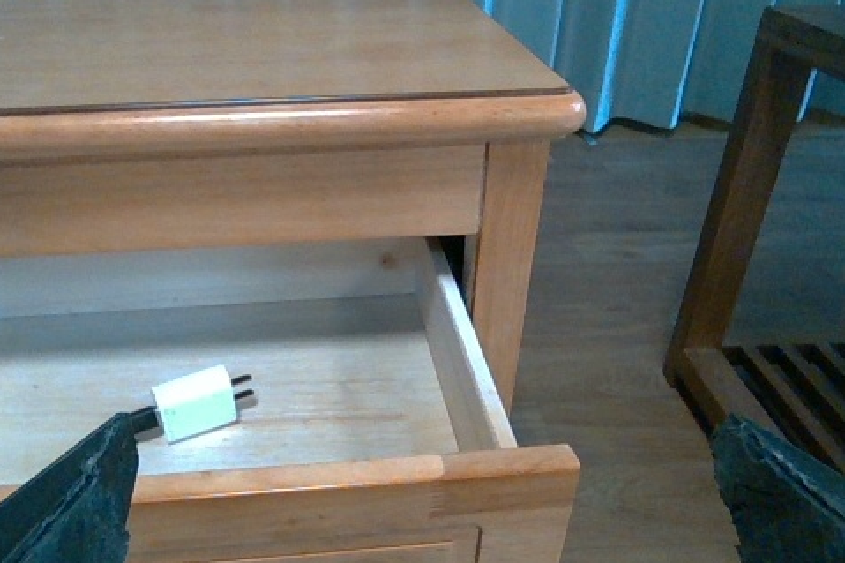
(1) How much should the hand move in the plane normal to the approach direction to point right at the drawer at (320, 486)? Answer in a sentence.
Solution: The sideways and vertical offset from the gripper's axis to the drawer at (320, 486) is 2.3 cm left and 14.0 cm down.
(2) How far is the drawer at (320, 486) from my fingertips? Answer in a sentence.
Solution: The drawer at (320, 486) sits 18.6 cm from the gripper's fingertips.
